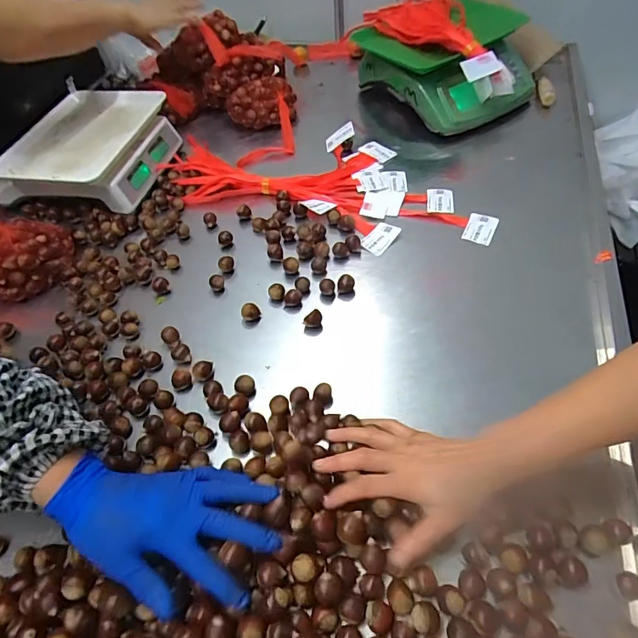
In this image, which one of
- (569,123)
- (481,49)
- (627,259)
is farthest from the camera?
(627,259)

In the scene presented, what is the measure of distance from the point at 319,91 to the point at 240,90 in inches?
8.27

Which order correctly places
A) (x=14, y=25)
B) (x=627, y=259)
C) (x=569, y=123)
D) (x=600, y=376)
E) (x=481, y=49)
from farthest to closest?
(x=627, y=259), (x=569, y=123), (x=481, y=49), (x=14, y=25), (x=600, y=376)

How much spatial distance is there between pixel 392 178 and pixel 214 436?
1.655 feet

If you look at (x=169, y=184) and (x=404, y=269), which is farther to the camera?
(x=169, y=184)

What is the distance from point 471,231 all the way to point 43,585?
649 millimetres

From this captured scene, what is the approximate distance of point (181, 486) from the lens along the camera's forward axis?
1.294 ft

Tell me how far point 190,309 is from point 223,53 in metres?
0.53

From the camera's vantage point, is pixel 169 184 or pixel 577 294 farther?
pixel 169 184

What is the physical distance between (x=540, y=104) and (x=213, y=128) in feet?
2.06

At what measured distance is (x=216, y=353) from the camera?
0.56 m

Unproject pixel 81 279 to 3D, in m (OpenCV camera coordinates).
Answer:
(-0.347, -0.058, 0.639)

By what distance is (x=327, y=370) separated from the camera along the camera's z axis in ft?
1.74

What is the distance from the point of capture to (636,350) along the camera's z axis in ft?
1.21

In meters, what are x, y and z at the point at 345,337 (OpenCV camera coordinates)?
(0.034, 0.024, 0.567)

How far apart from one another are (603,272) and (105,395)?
2.120 feet

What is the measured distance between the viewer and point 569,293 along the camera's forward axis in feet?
1.89

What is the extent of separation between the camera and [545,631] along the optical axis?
349 millimetres

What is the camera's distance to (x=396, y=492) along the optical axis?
1.278 ft

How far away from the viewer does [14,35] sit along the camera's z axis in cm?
56.5

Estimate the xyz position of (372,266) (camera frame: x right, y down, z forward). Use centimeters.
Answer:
(7.6, -7.5, 63.1)

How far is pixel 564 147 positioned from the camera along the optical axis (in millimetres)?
812
